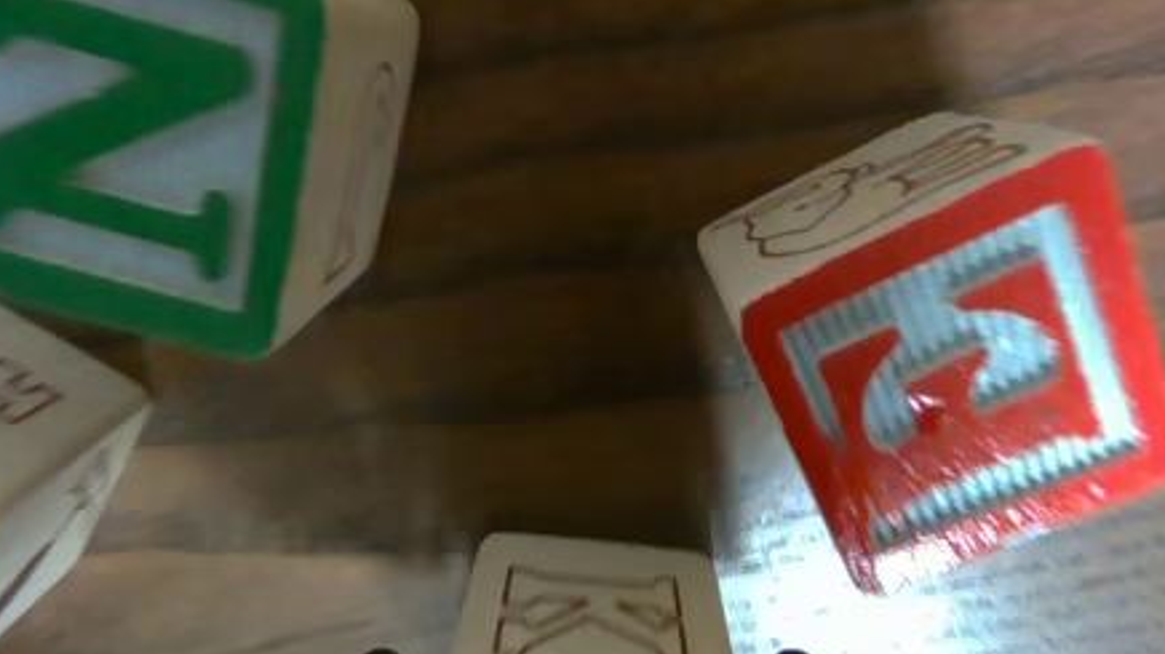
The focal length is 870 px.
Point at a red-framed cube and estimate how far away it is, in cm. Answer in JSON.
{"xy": [928, 273], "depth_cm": 6.5}
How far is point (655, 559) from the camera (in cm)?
10.5
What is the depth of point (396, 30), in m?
0.08
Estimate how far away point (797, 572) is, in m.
0.11
